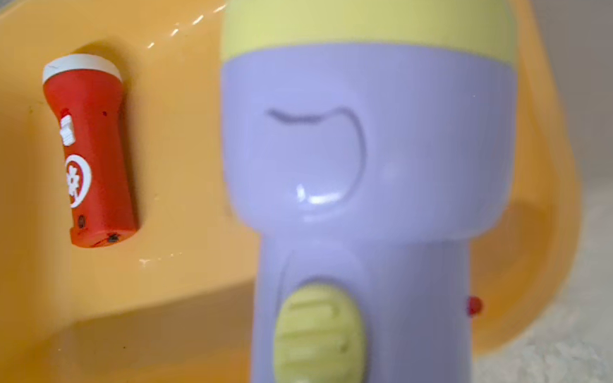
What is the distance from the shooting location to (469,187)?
0.07 meters

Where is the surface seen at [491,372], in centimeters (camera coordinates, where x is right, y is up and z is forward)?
(8.9, -8.0, 21.8)

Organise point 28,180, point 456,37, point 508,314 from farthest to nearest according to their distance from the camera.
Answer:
point 28,180
point 508,314
point 456,37

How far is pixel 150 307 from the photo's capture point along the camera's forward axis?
1.049ft

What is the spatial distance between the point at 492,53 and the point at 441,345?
41 mm

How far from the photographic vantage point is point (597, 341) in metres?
0.20

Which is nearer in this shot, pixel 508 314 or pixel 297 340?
pixel 297 340

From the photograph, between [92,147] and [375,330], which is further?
[92,147]

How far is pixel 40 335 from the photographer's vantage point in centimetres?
34.2

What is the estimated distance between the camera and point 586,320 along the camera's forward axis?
202 mm

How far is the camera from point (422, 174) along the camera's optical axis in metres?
0.07

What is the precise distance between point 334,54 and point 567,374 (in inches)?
7.91

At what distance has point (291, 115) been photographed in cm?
7.0

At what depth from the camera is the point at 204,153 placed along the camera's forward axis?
12.72 inches

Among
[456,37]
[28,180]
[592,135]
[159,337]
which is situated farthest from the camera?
[28,180]

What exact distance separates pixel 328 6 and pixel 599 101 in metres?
0.20

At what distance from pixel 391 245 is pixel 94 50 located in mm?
349

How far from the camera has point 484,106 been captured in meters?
0.07

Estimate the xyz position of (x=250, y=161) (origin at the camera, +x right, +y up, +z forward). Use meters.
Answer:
(-0.008, 0.004, 0.075)

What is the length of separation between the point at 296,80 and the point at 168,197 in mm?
276

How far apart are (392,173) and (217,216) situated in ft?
0.82

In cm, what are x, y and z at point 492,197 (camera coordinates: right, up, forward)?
(2.9, -0.1, 7.2)

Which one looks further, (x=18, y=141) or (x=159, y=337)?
(x=18, y=141)
